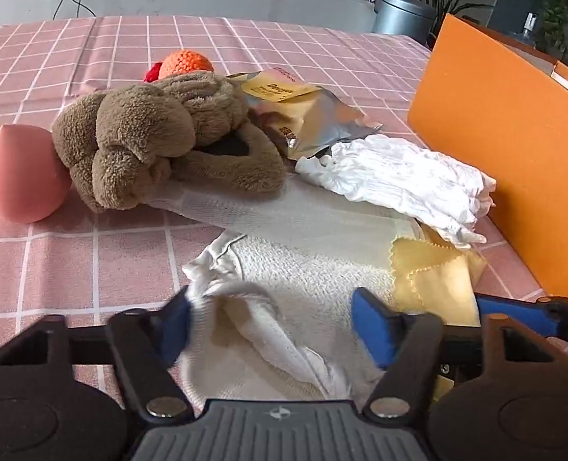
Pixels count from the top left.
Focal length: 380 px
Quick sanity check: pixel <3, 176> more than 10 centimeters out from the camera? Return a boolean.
True

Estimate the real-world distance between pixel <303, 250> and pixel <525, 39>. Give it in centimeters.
263 centimeters

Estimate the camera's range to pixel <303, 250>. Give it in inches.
8 inches

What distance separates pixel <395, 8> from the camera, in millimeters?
1344 millimeters

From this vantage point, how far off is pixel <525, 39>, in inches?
75 inches

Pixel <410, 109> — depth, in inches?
14 inches

